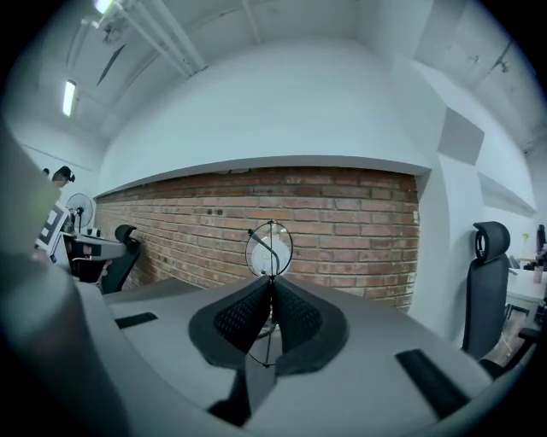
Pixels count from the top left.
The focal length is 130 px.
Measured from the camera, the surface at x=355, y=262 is 19.7 inches away.
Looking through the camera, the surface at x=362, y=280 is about 19.0 inches away.
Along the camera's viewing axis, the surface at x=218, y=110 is 23.8 inches out.
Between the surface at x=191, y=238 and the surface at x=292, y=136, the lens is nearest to the surface at x=292, y=136.
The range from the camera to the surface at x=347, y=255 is 20.2 inches.
